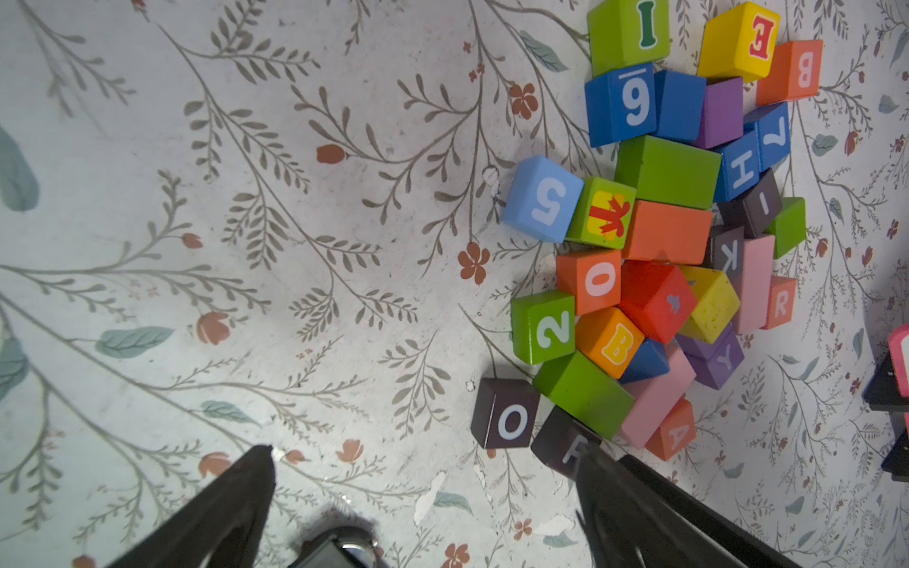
Q1. Starting a slow downward pan at the top of the picture, which would a viewer see before the other: the long pink block located at (658,393) or the yellow block located at (740,34)?
A1. The yellow block

Q2. If the camera pans left, does the long pink block located at (658,393) leave the frame earlier or later than whatever is at the centre right now?
A2. Earlier

Q3. Where should a highlight box go to cover the long pink block located at (658,393), left or right?
A3. Right

